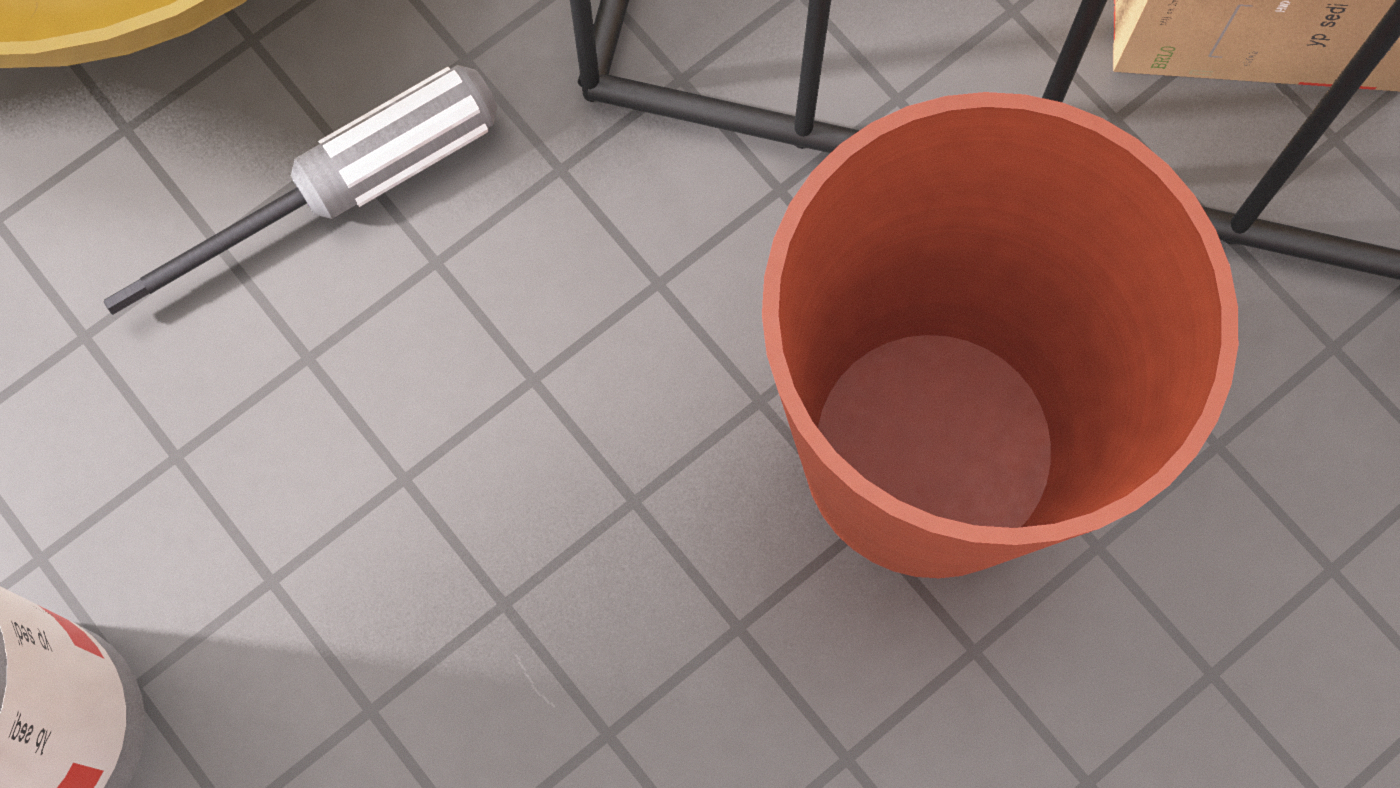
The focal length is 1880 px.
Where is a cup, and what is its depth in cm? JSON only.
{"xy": [994, 330], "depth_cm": 43.3}
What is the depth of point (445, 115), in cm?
44.4
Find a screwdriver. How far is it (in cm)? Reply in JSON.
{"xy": [354, 164], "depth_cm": 44.1}
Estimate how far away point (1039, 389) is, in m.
0.43
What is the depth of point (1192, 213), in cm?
34.5
